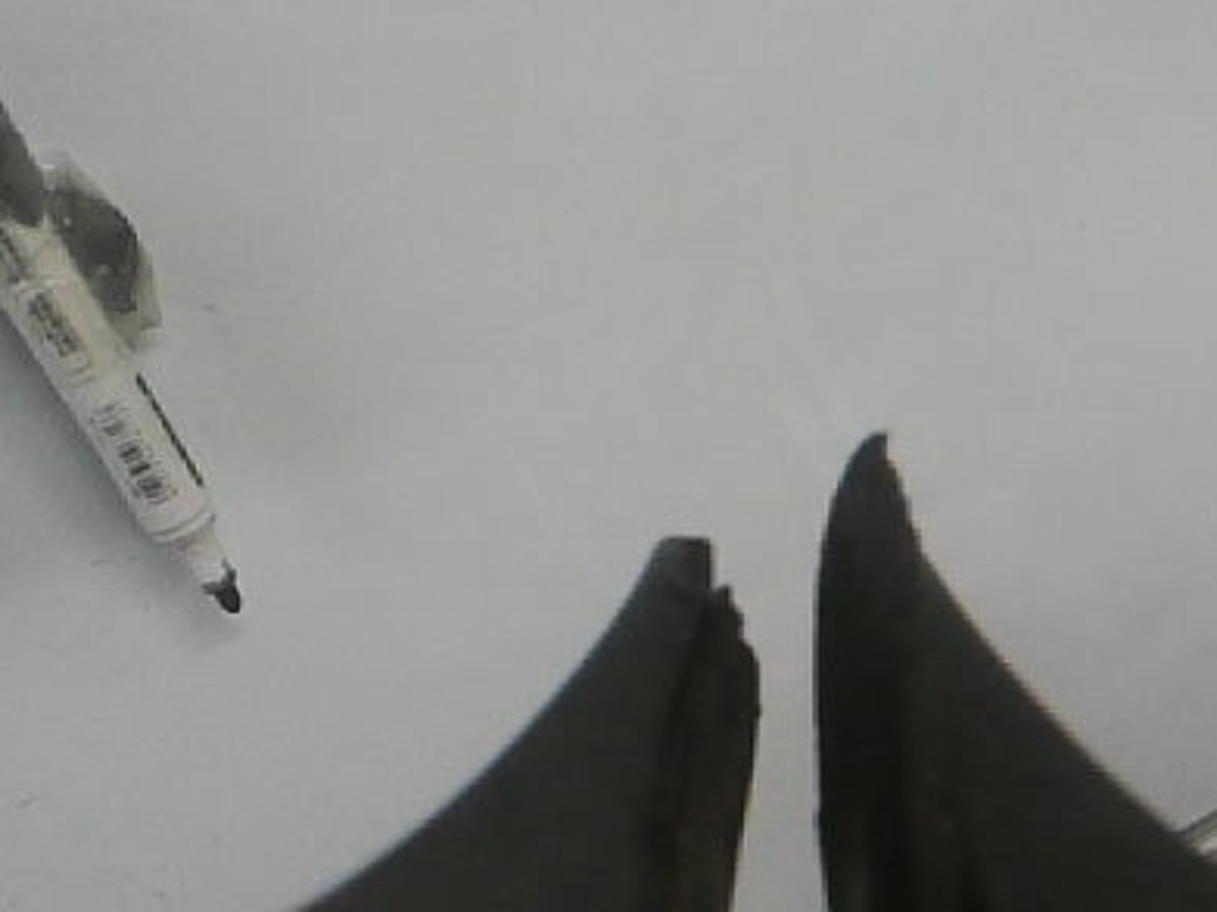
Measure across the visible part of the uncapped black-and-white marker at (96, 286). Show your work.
True size ≈ 3.0 cm
Edge pixels: (21, 338), (147, 252)
Size in pixels = sqrt((147 - 21)^2 + (338 - 252)^2) = 153 px
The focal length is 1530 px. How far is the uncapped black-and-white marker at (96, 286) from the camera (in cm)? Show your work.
Depth = focal length * true size / size in pixels = 1530 * 3.0 / 153 = 30.0 cm
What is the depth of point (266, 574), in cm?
35.1
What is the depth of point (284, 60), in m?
0.33
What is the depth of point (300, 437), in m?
0.35
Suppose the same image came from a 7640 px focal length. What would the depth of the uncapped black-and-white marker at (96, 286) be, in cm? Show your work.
Depth = focal length * true size / size in pixels = 7640 * 3.0 / 153 = 149.8 cm
